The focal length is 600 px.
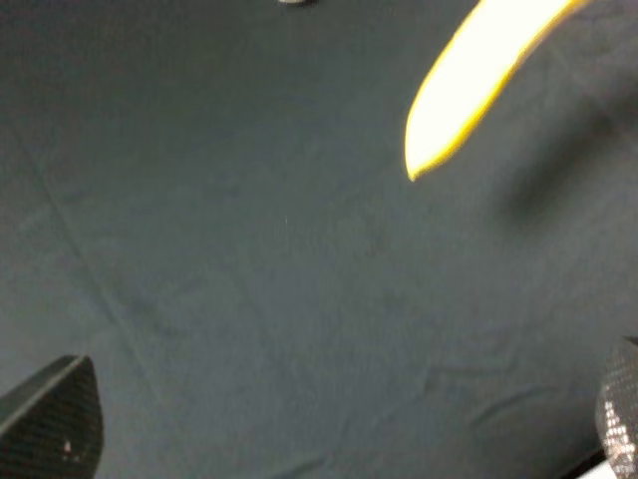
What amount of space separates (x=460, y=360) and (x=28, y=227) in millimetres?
348

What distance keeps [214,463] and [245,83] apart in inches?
11.76

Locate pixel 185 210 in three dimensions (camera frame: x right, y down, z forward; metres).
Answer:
(-0.105, -0.021, 0.482)

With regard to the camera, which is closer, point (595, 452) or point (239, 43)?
point (595, 452)

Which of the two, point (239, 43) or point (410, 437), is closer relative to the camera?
point (410, 437)

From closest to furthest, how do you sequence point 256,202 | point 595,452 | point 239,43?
point 595,452 < point 256,202 < point 239,43

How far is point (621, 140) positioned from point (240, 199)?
30.3cm

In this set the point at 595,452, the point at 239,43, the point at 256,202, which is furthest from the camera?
the point at 239,43

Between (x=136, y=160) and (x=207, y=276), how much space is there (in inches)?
4.59

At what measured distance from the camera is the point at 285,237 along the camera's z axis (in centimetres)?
47.1

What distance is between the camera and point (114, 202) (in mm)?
487

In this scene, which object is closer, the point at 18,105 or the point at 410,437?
the point at 410,437

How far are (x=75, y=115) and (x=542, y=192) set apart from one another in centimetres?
38.4

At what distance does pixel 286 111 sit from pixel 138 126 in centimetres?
12.4

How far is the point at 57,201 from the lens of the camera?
1.605 feet

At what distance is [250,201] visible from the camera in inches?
18.93

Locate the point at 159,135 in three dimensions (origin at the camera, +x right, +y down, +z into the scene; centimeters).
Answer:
(-13.1, -8.3, 50.1)

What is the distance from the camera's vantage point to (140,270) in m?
0.470

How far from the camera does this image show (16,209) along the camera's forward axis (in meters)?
0.489

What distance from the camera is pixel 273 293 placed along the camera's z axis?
0.459 meters

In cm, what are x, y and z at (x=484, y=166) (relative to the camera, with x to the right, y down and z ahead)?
(13.1, -5.5, 47.9)

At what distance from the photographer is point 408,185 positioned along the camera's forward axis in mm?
478

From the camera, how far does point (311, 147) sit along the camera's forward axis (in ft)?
1.610
